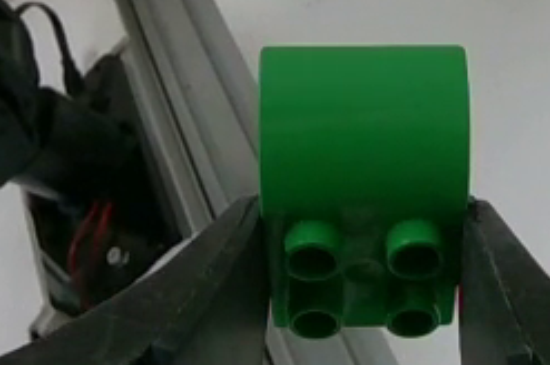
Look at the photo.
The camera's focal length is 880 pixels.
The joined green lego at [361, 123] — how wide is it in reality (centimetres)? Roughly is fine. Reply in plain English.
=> The true width of the joined green lego at [361, 123] is 3 centimetres.
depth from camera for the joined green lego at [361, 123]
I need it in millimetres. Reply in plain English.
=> The distance between the lens and the joined green lego at [361, 123] is 128 millimetres.
